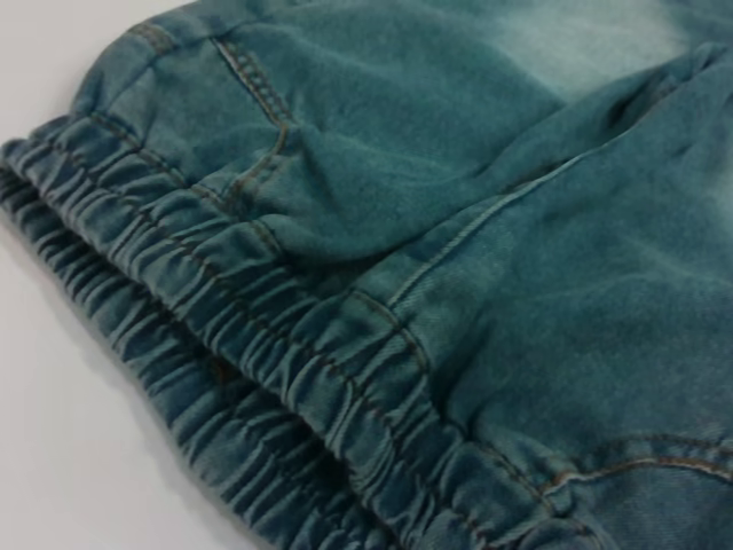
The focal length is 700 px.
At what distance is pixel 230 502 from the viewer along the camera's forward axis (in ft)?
0.66

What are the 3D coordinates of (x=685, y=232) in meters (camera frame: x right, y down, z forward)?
(0.144, -0.021, 0.311)

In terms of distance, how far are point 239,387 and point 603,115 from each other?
0.23 meters

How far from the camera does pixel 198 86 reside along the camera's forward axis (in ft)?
0.96

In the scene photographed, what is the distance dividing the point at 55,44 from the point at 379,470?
23.1cm

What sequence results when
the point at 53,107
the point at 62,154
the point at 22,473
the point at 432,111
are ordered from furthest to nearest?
the point at 432,111 > the point at 53,107 > the point at 62,154 > the point at 22,473

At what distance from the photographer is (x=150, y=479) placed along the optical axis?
20.5 centimetres

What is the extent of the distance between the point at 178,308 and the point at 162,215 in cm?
3.5

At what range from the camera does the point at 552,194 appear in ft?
0.97

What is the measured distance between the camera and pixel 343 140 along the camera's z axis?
0.977 ft

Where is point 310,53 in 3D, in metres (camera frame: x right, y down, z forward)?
(-0.023, -0.106, 0.330)

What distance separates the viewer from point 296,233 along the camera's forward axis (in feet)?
0.81

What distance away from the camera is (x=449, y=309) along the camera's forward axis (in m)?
0.25

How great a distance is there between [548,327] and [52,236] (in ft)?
0.59

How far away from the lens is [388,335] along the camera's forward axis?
227 mm

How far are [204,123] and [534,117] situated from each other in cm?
16.6

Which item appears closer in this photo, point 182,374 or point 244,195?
point 182,374

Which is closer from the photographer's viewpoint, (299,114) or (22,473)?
(22,473)

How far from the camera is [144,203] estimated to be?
0.789 feet

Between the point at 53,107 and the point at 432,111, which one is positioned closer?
the point at 53,107

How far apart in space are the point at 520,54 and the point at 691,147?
10.4cm

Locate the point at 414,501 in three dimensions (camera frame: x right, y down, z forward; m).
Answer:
(0.016, 0.065, 0.205)

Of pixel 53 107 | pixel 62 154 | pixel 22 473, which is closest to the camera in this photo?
pixel 22 473
